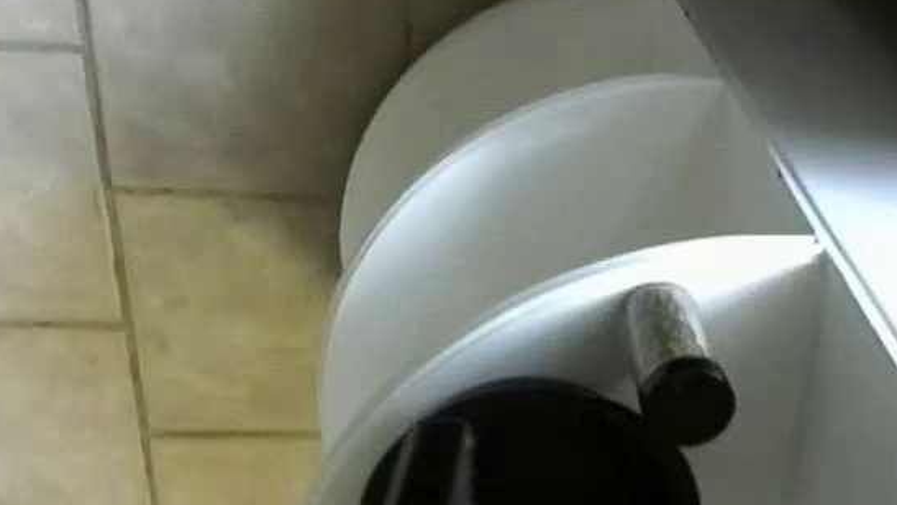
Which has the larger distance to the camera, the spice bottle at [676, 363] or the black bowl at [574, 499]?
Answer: The black bowl.
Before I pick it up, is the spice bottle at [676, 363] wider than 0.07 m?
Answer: No.
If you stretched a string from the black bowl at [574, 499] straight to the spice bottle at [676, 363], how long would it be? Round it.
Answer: 16 cm.
